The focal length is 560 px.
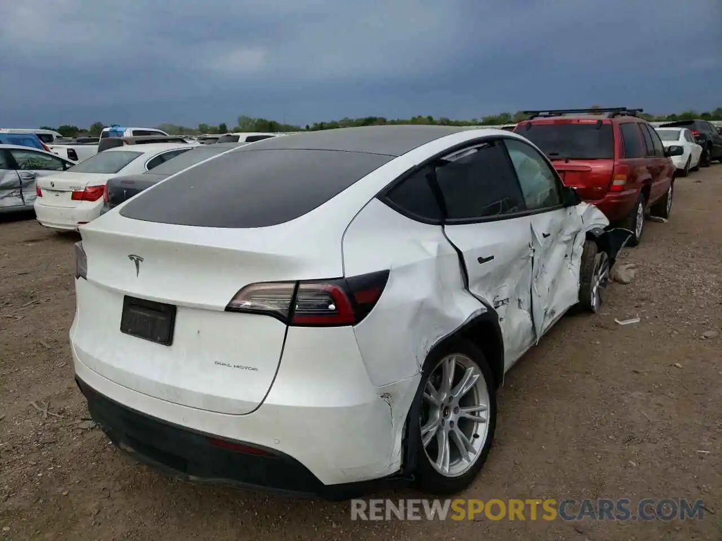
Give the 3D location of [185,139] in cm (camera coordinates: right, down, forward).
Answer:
(-593, -443, 1891)

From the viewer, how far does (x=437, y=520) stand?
2.57 metres

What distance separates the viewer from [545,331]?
387 centimetres

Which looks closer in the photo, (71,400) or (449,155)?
(449,155)

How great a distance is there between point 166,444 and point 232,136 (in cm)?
1710

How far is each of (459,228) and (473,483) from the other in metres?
1.27

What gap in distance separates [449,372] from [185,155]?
6924mm

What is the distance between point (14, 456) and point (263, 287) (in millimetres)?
2094

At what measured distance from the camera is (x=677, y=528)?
2.50m

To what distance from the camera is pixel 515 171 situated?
11.7 feet

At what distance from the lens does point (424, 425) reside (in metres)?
2.57

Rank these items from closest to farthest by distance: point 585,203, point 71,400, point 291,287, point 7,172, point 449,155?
point 291,287 < point 449,155 < point 71,400 < point 585,203 < point 7,172

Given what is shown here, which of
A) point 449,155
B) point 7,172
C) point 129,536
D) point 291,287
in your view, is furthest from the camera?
point 7,172

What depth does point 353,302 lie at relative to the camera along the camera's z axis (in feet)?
6.65

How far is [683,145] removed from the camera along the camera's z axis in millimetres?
16609

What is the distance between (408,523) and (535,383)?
167 centimetres

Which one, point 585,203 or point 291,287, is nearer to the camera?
point 291,287

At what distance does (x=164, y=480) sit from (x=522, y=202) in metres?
2.60

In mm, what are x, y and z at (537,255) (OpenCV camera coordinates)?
(1116, -95, 3545)

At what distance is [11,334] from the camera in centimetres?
481

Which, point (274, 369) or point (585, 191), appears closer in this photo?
point (274, 369)

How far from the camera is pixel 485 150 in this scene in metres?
3.35

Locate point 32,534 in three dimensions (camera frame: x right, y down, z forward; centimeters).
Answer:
(-146, 117, 249)
